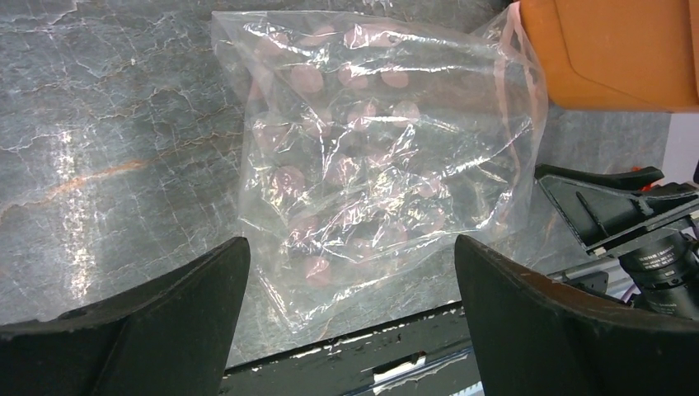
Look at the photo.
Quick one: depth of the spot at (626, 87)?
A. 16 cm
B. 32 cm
B.
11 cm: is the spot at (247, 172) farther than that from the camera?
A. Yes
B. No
A.
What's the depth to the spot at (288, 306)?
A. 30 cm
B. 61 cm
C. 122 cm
A.
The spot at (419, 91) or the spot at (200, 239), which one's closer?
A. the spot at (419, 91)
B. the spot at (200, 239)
B.
